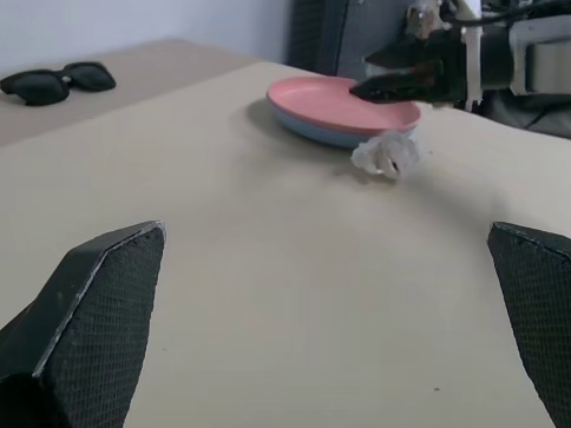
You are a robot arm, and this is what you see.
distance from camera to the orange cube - not visible
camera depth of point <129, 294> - 8.2 cm
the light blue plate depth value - 50.0 cm
